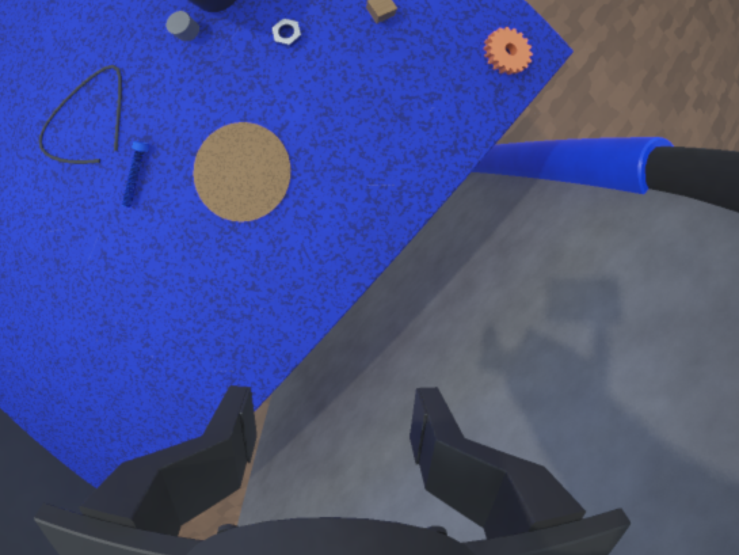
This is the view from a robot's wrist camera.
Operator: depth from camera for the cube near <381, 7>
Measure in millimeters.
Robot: 322 mm.
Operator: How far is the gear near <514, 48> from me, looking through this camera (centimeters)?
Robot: 34.9 cm.
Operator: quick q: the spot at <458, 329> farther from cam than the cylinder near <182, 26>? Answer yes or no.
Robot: Yes.
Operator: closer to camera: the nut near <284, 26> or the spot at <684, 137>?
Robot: The nut near <284, 26>.
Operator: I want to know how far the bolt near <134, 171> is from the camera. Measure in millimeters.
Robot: 354 mm.
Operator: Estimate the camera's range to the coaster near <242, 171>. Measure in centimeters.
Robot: 37.4 cm.
